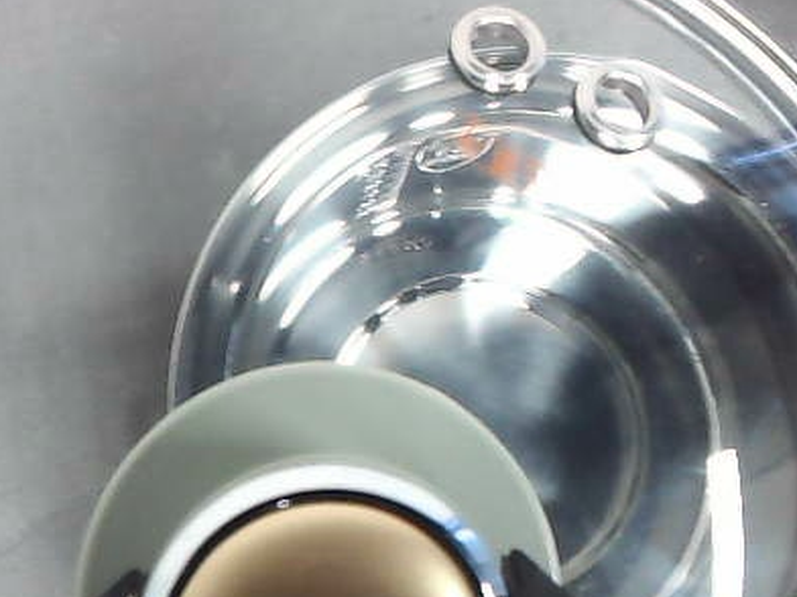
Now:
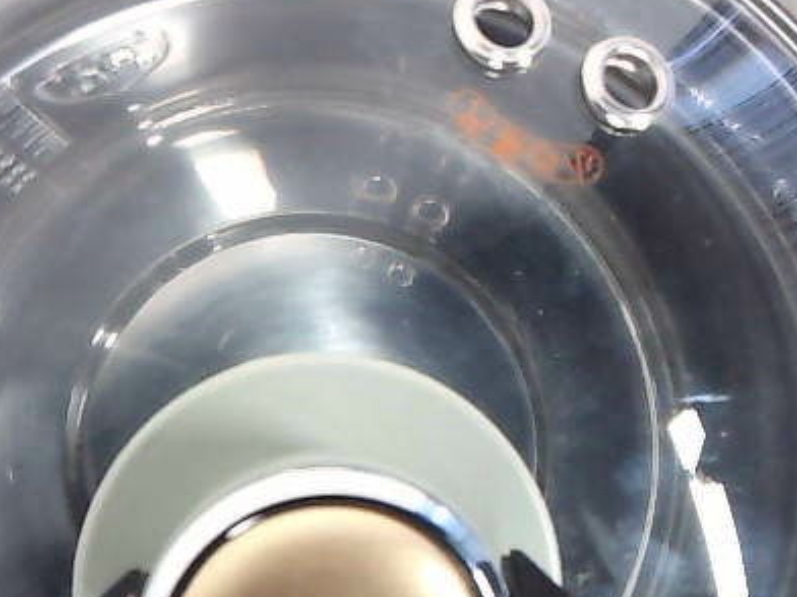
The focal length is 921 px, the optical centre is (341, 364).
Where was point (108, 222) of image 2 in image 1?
[409, 243]
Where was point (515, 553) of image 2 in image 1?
moved
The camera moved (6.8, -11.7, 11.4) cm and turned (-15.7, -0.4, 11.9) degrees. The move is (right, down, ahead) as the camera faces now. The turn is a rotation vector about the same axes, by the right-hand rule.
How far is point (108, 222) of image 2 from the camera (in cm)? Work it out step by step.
Same point in image 1: (409, 243)
Lens distortion: small
Corrected for the turn = (409, 243) rotated by (15.7, 0.4, -11.9) degrees = (365, -42)
Parallax in y = -42 - 222 = -264 px
Pixels from centre = -42 - 364 = -406 px
Depth = (focal length * move down - pixels from centre * move ahead) / parallax = (921 * (-11.7) - (-406) * 11.4) / (-264) = (-10775.7 - (-4628.4)) / (-264) = -6147.3 / (-264) = 23.3 cm
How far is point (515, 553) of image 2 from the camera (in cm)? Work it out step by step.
Same point in image 1: it moved, so can't triangulate
Depth by eye: about 12.2 cm
